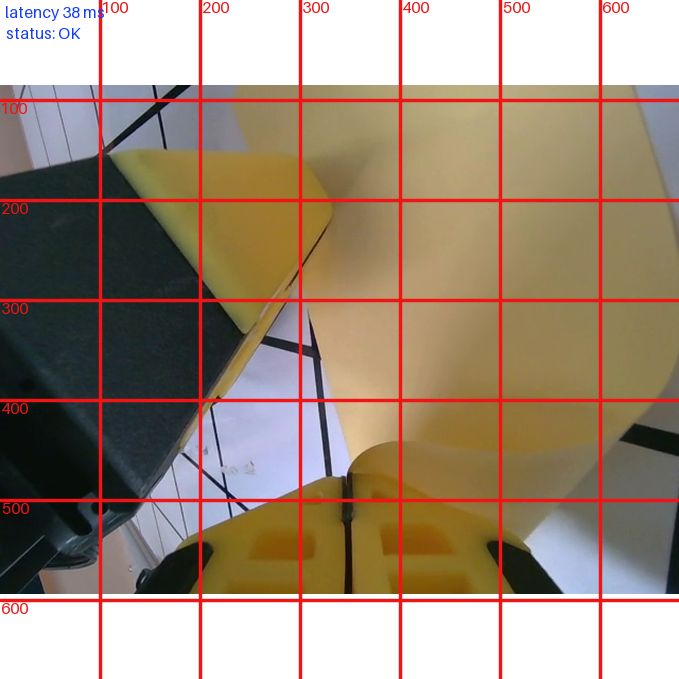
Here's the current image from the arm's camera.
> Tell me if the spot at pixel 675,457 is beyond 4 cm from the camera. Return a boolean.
True
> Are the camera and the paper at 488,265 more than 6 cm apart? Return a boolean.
True
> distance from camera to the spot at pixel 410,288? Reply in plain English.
The distance from the camera to the spot at pixel 410,288 is 10.4 cm.
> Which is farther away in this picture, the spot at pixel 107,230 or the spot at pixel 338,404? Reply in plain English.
Of the spot at pixel 107,230 and the spot at pixel 338,404, the one sitting further away is the spot at pixel 338,404.
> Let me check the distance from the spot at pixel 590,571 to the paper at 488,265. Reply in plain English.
Measured in 3D, the distance from the spot at pixel 590,571 to the paper at 488,265 is 6.6 cm.
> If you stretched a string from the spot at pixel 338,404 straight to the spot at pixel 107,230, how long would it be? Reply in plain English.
The distance from the spot at pixel 338,404 to the spot at pixel 107,230 is 8.9 cm.
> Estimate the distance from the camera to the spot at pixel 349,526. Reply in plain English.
The camera's distance to the spot at pixel 349,526 comes out to 6.7 cm.
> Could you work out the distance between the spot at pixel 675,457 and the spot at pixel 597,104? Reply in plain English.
A straight line from the spot at pixel 675,457 to the spot at pixel 597,104 would be 5.9 cm long.
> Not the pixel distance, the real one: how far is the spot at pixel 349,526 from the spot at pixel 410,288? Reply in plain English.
Measured point to point, the spot at pixel 349,526 and the spot at pixel 410,288 are 5.9 cm apart.
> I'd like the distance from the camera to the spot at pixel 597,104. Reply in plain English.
From the viewpoint of this photo, the spot at pixel 597,104 is 6.6 cm away.
